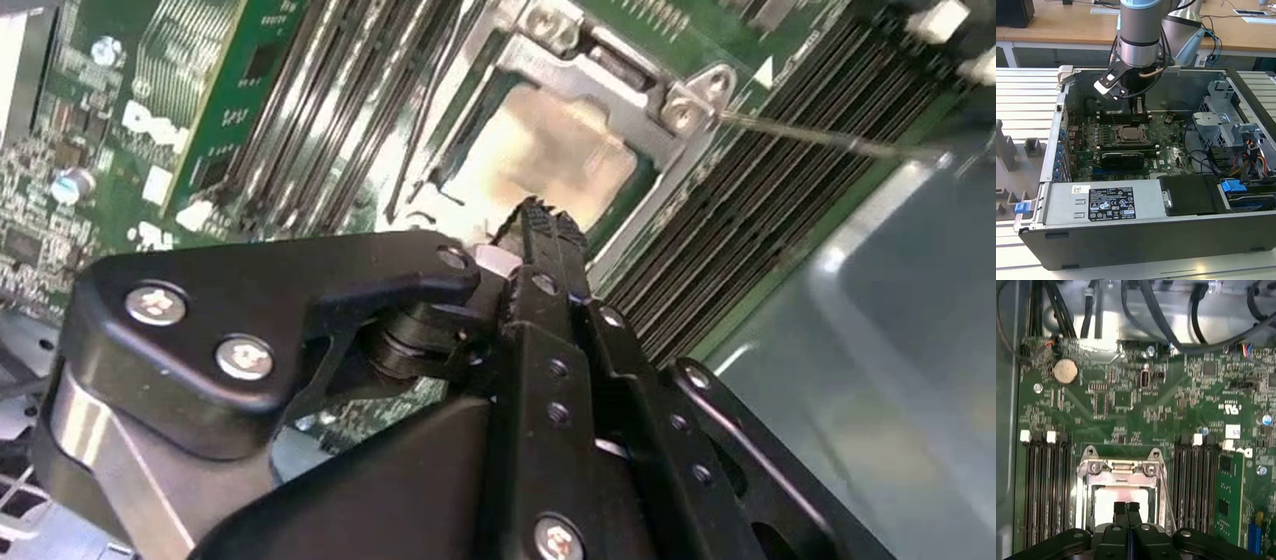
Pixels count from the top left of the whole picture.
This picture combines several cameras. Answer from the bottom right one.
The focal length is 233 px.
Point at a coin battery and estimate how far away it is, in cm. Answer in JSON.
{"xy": [1066, 371], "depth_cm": 19.0}
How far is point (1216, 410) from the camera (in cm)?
19.8
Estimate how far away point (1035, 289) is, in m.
0.209
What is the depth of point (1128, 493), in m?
0.189
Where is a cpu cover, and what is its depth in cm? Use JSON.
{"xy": [1117, 467], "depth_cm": 19.1}
